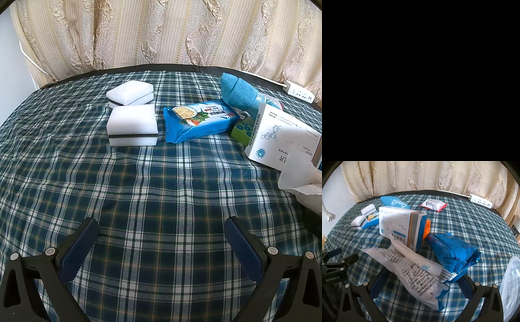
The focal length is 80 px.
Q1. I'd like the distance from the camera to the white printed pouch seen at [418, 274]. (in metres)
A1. 0.077

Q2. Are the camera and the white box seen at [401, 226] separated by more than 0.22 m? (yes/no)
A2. No.

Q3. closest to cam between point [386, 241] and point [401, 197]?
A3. point [386, 241]

